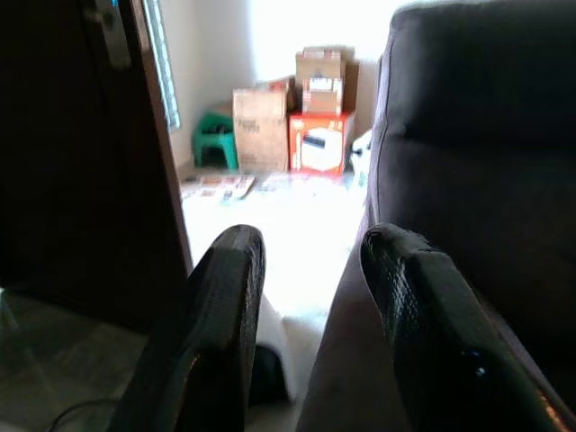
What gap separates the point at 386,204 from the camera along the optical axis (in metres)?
0.636

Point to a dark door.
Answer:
(72, 153)

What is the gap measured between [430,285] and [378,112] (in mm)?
658

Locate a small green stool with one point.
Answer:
(214,144)

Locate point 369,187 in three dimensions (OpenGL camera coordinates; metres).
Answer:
(0.158, 0.058, -0.706)

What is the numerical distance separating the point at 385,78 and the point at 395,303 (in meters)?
0.652

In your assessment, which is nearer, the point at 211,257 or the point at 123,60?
the point at 211,257

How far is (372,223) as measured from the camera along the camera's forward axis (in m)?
0.688

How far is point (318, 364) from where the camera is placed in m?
0.433

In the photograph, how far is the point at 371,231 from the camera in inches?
3.91

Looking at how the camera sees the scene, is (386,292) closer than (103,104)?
Yes

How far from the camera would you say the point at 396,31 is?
0.637 meters

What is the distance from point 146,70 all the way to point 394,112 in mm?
533

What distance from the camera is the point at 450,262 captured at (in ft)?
0.236

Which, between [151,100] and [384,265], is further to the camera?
[151,100]

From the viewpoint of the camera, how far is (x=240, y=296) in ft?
0.214

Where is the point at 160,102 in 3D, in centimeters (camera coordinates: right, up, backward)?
(-29.1, 26.4, -82.8)

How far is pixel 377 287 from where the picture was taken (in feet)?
0.298

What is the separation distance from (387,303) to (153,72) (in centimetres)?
85.9
